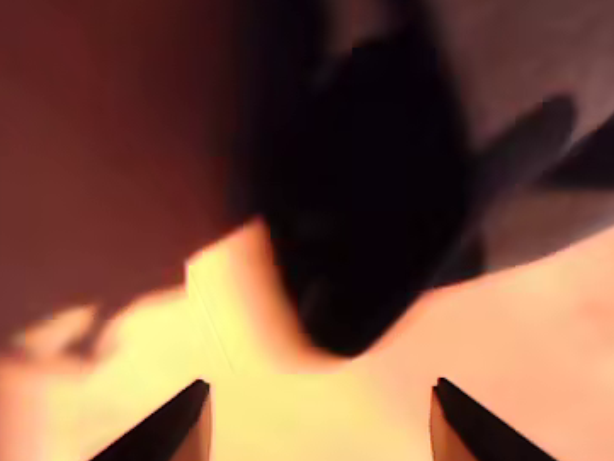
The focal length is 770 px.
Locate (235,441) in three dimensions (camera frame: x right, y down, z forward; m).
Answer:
(-0.017, 0.052, 0.189)

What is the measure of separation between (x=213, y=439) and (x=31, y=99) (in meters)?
0.093

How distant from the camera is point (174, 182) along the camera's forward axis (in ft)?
0.500

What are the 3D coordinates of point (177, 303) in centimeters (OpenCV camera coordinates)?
(-2.8, 1.6, 16.7)

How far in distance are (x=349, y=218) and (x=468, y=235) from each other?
27mm

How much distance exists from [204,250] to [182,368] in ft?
0.103

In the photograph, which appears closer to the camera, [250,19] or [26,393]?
[250,19]

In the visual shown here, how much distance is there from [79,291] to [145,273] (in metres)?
0.014

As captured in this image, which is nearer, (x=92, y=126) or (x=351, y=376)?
(x=92, y=126)

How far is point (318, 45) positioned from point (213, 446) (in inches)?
4.00

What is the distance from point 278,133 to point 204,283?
37mm

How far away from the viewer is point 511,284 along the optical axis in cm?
17.7

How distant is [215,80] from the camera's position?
0.471 ft

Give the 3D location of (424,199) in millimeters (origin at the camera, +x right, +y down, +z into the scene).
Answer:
(25, -6, 163)

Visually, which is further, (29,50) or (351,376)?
(351,376)

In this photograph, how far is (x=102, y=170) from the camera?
0.149 metres

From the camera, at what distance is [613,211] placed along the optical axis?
0.563 feet

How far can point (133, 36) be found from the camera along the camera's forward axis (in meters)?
0.137

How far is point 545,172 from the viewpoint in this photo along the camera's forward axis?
0.538ft

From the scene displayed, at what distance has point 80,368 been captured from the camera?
17.1cm

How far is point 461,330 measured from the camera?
182 mm
